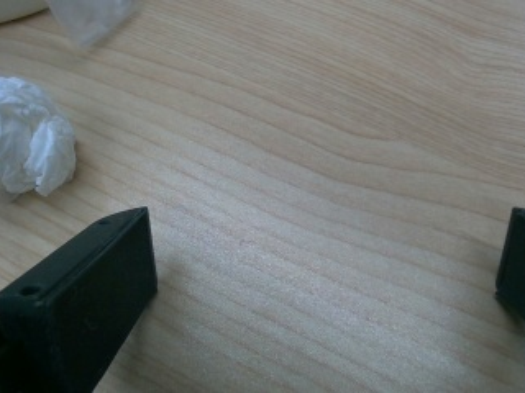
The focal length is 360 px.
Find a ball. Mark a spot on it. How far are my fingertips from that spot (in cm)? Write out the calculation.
Where the fingertips would meet: pixel (321, 223), depth ~ 11.2 cm
Ball: pixel (4, 136), depth ~ 8.4 cm
Forward = object depth - fingertip depth = 8.4 - 11.2 = -2.8 cm
Right of the fingertips ~ -7.7 cm
Down from the fingertips ~ -2.3 cm
Total distance = sqrt(forward**2 + right**2 + down**2) = sqrt((-2.8)**2 + (-7.7)**2 + (-2.3)**2) = 8.5 cm
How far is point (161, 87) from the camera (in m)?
0.124
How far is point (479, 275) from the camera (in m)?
0.094
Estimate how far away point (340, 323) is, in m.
0.090
